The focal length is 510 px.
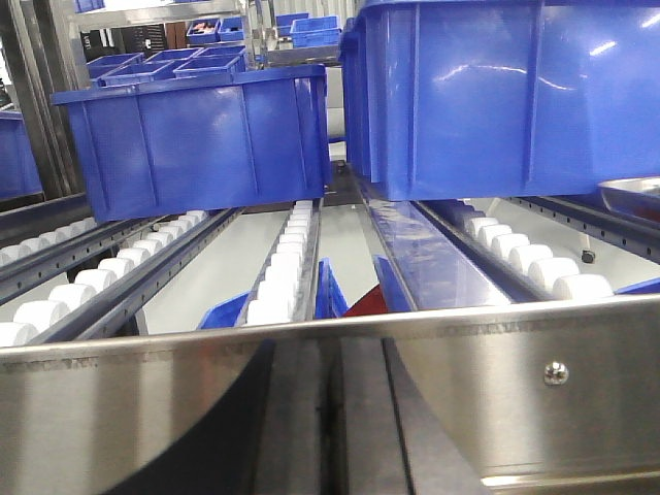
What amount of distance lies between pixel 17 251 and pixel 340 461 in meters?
0.591

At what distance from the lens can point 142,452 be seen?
186mm

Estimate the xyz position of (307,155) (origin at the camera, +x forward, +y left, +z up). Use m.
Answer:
(0.683, 0.011, 0.092)

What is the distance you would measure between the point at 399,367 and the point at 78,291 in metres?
0.321

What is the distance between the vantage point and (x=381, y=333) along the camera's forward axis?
0.586 feet

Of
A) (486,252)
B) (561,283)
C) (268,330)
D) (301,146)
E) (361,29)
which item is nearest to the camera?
(268,330)

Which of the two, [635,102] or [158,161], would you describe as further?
[158,161]

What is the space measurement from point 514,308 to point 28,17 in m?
0.939

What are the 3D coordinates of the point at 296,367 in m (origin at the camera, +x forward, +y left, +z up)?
(0.096, 0.004, -0.027)

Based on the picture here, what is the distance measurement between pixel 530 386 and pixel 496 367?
0.044 feet

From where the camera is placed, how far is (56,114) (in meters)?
0.806

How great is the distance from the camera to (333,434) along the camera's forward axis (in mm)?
81

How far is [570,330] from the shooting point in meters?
0.181

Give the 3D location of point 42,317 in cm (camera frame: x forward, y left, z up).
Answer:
(31.1, 16.5, -5.6)

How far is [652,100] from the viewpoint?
0.442 m

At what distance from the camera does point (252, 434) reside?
0.251 ft

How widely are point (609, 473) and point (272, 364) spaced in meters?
0.157

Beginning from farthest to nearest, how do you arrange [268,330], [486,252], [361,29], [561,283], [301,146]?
[301,146] > [361,29] > [486,252] > [561,283] > [268,330]

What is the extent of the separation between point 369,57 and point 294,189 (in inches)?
10.07

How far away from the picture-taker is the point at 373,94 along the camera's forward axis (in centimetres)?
47.7

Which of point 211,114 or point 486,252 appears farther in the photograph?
point 211,114

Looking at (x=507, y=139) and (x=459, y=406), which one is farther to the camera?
(x=507, y=139)

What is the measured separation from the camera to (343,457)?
0.242 ft
